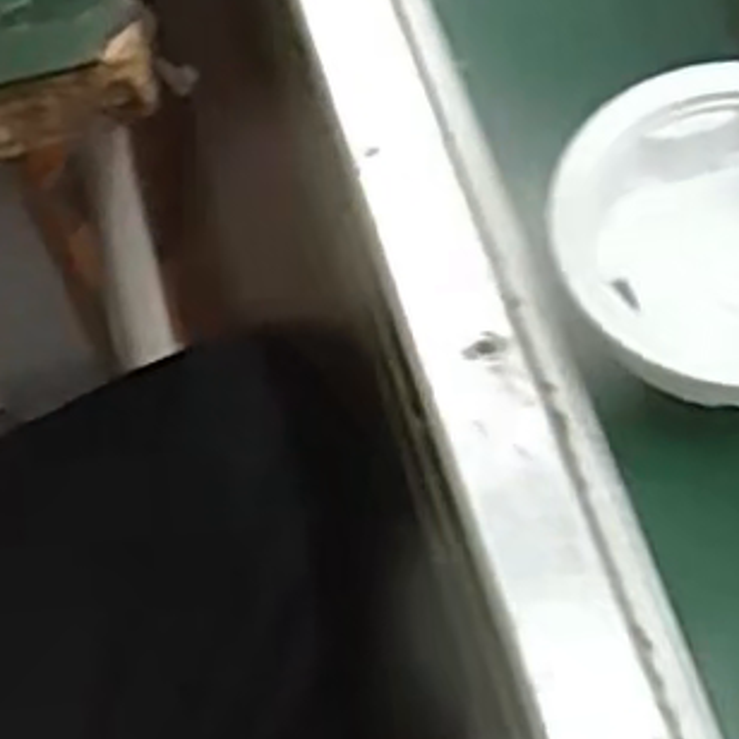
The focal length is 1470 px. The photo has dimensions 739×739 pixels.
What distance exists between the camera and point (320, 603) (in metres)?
0.525

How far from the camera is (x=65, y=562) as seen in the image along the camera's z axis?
1.669 feet

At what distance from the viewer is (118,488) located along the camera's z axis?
1.700 feet

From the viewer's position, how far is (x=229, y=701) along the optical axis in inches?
20.44

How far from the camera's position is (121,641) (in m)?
0.513

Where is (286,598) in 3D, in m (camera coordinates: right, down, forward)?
(-0.029, 0.082, 0.524)

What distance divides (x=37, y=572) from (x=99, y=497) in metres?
0.033

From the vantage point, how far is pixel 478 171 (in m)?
0.315

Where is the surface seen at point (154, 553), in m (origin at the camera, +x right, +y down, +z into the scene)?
(-0.075, 0.064, 0.515)

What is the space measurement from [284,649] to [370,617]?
0.033m

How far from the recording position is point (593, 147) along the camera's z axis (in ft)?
0.944

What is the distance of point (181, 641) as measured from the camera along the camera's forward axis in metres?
0.516

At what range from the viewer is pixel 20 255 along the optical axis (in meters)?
0.513

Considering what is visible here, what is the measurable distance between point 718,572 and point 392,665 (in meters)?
0.297

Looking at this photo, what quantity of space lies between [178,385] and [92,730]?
0.126 m

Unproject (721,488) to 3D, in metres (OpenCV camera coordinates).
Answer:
(0.185, 0.062, 0.760)

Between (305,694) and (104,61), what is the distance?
0.248 m
